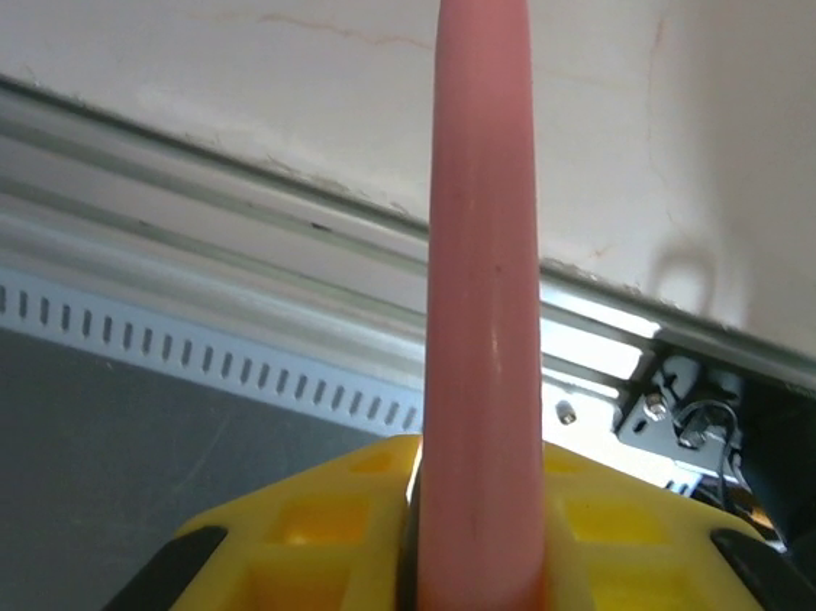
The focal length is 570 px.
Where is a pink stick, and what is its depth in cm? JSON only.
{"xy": [481, 516], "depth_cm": 5.6}
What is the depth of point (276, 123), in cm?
26.4
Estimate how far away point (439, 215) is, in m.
0.07
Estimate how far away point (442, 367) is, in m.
0.06
